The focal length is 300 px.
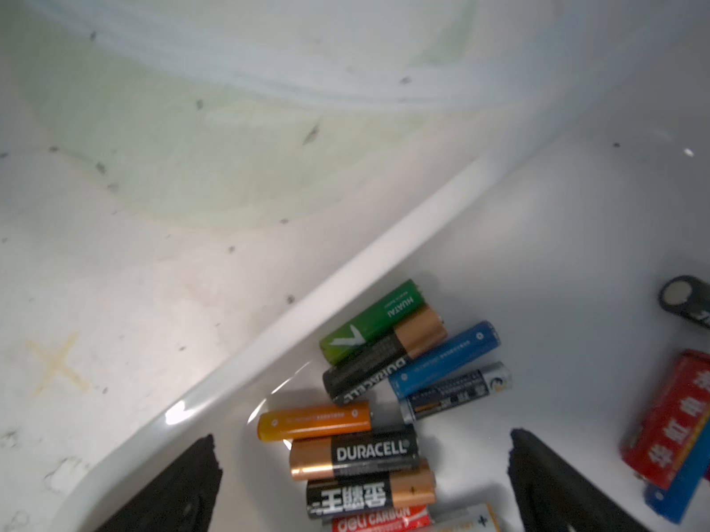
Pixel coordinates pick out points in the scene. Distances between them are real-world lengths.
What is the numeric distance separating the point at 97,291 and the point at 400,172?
0.138m

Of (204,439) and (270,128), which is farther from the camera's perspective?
(270,128)

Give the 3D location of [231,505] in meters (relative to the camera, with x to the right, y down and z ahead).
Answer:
(-0.052, 0.093, 0.122)

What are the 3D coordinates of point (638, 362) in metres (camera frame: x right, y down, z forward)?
(0.113, 0.036, 0.119)

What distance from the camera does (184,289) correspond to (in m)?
0.127

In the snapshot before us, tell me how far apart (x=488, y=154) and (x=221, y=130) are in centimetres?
10.9

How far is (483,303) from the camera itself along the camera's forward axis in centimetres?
12.1

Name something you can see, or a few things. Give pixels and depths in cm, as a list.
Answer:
- black-and-copper batteries [361, 449]: 11.1 cm

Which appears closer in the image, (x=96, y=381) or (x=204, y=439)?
(x=204, y=439)

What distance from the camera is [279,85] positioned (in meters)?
0.123

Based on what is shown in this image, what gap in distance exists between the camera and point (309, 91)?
0.403 ft

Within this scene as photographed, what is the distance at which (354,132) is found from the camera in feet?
0.402

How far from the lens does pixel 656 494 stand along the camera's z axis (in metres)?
0.113

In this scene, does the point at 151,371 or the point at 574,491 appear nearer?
the point at 574,491

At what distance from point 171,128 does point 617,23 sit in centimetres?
18.2

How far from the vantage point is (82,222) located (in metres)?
0.128

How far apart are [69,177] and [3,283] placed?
5.3cm

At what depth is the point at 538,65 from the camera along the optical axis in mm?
119
